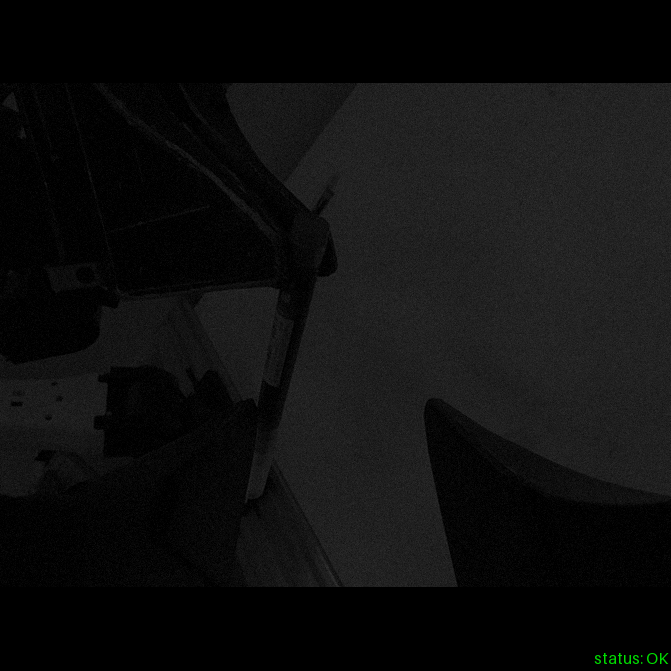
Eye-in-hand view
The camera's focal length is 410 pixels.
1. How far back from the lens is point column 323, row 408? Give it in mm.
The camera is 426 mm from point column 323, row 408.
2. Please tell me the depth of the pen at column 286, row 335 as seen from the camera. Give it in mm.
Somewhere near 120 mm.
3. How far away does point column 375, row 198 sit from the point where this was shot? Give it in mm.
About 486 mm.
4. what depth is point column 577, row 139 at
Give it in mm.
Estimated at 353 mm.
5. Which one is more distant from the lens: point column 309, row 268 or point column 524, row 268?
Point column 524, row 268 lies farther out.
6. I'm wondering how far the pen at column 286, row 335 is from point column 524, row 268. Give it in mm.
Close to 285 mm.
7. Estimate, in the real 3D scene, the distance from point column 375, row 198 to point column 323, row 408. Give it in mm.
Close to 253 mm.
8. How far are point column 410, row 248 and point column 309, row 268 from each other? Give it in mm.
I get 339 mm.
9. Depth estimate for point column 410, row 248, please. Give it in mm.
Roughly 427 mm.
